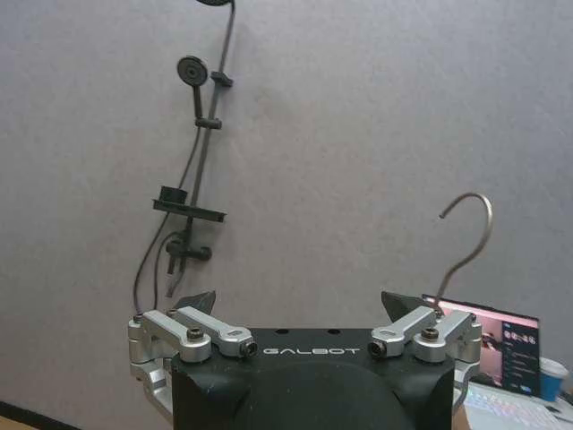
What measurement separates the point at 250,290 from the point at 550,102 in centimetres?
131.6

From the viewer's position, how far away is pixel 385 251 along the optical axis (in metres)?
1.336

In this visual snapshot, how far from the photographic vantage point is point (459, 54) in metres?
1.313

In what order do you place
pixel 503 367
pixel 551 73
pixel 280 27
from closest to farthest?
1. pixel 503 367
2. pixel 551 73
3. pixel 280 27

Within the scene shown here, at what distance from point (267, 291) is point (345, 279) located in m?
0.316

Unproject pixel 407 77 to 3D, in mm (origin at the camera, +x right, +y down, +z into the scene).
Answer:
(483, -541, 1349)

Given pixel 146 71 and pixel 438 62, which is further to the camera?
pixel 146 71

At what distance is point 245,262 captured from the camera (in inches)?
56.91

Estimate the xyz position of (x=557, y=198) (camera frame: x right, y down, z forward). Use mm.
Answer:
(968, -66, 1225)

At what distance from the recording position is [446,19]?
1329 mm

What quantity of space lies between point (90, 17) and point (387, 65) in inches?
55.38

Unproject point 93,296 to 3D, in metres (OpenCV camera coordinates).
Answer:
(-0.860, 0.363, 1.580)

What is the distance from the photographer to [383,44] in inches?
54.06

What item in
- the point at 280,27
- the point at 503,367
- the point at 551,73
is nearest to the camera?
the point at 503,367

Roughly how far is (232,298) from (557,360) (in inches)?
47.09

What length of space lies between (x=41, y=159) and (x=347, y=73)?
148.5 centimetres

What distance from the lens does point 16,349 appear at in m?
1.651

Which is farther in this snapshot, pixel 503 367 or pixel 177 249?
pixel 177 249

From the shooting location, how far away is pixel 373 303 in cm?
133.6

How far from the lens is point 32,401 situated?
1617 mm

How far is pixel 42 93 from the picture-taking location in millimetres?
1698

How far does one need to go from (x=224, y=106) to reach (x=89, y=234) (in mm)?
854

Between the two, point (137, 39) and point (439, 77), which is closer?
point (439, 77)
